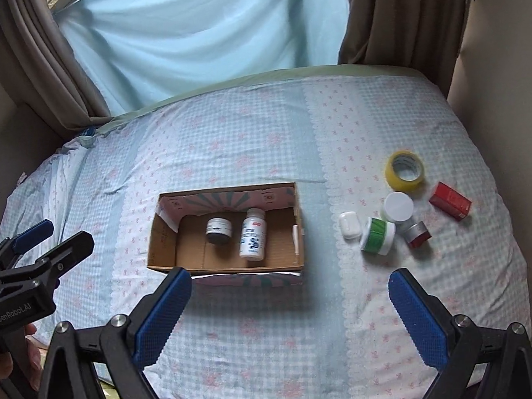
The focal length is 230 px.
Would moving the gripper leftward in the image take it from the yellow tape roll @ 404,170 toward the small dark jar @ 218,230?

Yes

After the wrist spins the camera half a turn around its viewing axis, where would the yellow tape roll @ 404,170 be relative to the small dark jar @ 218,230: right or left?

Left

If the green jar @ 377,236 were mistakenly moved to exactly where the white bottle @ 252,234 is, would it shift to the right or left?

Left

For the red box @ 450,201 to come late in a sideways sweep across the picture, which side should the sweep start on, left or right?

Left

